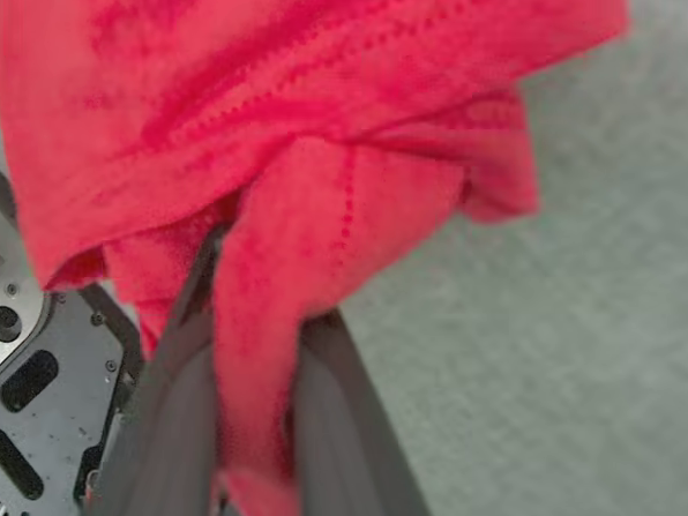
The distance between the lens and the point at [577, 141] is 11 centimeters.
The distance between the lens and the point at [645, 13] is 11 centimeters.
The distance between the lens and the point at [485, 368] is 13 centimeters.
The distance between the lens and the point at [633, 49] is 11 centimeters.
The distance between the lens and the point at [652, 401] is 12 centimeters.
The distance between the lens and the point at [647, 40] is 11 centimeters.
